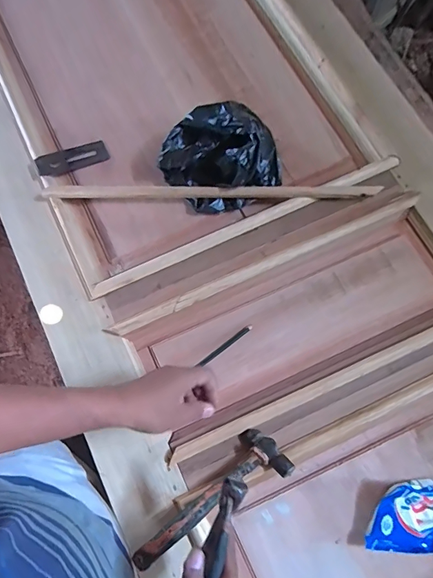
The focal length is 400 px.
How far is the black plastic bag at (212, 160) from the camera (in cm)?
67.3
